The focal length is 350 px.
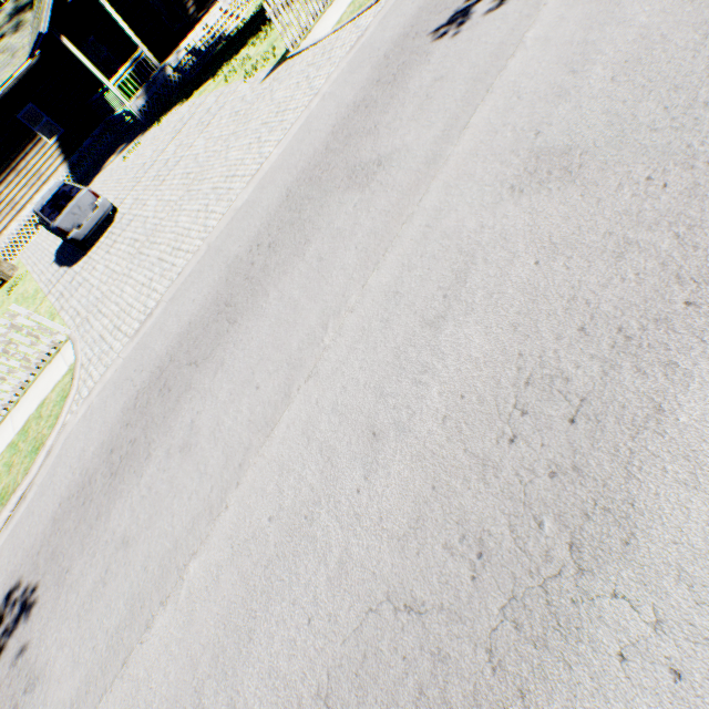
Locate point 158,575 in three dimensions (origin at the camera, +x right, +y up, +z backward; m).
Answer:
(-2.11, -2.39, -3.83)

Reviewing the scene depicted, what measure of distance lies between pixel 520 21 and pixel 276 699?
8595 mm

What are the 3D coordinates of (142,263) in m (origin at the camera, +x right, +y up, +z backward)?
(-5.22, 2.25, -8.72)

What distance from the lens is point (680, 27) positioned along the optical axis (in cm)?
373

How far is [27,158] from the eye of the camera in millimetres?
18578

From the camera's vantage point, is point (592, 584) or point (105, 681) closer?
point (592, 584)

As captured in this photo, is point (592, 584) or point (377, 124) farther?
point (377, 124)

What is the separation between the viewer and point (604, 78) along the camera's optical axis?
3.94 metres

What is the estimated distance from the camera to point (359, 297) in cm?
428

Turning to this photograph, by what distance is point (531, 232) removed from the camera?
3.48 m

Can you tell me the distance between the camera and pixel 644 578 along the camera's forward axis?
2025 mm

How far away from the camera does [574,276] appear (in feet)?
10.0

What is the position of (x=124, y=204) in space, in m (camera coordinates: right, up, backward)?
(-8.27, 5.40, -12.75)

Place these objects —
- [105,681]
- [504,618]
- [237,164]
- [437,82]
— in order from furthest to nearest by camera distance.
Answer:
1. [237,164]
2. [437,82]
3. [105,681]
4. [504,618]

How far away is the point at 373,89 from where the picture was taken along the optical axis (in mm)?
6723

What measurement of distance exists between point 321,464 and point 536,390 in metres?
2.03

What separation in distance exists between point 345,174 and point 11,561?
8.05 m

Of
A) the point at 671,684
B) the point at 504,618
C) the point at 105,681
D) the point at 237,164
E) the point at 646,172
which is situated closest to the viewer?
the point at 671,684

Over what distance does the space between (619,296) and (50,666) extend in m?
6.95

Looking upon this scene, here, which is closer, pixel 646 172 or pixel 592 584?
pixel 592 584

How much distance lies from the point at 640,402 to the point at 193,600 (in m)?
4.22

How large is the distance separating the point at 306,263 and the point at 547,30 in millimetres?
4579

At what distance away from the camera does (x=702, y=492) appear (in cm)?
207
